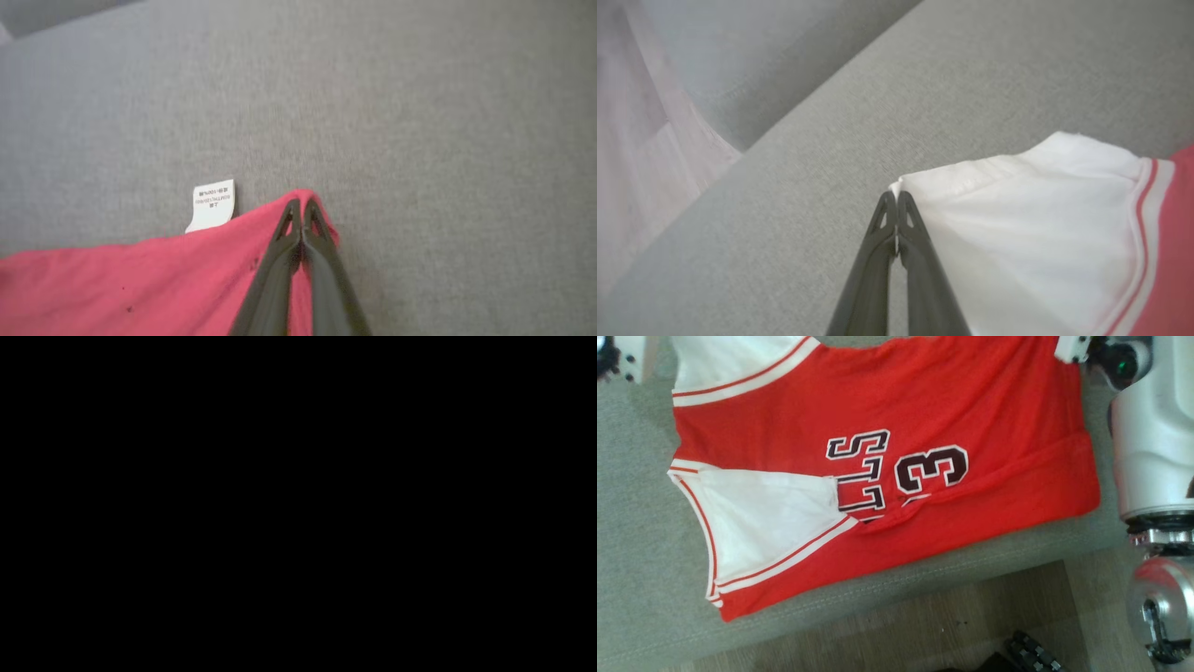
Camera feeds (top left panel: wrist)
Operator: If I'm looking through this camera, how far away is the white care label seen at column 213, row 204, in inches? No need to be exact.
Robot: Somewhere near 5 inches.
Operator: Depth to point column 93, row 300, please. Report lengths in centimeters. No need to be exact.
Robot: Approximately 13 centimeters.
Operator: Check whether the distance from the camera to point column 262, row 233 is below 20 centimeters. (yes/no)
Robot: yes
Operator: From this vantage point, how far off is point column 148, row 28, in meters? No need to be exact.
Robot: I'd say 0.18 meters.
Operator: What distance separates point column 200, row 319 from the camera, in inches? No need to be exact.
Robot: Somewhere near 5 inches.
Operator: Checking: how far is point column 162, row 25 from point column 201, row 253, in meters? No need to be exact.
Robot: Around 0.19 meters.
